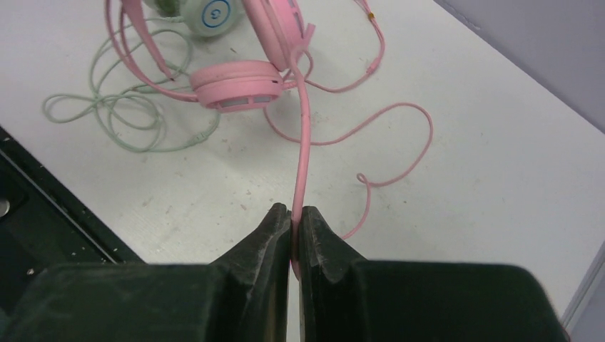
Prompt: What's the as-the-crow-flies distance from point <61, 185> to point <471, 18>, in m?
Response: Roughly 0.781 m.

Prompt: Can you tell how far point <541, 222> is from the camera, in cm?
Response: Roughly 52.8 cm.

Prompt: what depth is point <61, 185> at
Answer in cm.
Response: Roughly 47.3 cm.

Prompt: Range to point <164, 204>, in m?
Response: Roughly 0.479 m.

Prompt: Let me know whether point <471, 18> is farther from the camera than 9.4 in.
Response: Yep.

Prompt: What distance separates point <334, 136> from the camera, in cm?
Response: Roughly 52.8 cm.

